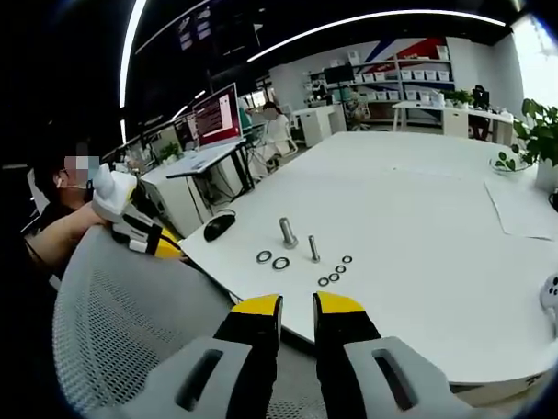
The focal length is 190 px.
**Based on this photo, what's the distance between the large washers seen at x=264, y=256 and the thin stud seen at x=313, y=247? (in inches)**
4.8 in

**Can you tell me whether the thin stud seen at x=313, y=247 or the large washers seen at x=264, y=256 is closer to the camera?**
the thin stud

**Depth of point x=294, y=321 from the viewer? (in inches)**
10.3 in

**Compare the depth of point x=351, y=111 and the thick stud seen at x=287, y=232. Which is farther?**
point x=351, y=111

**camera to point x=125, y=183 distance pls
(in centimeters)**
24.3 cm

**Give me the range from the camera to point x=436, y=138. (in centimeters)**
72.2 cm

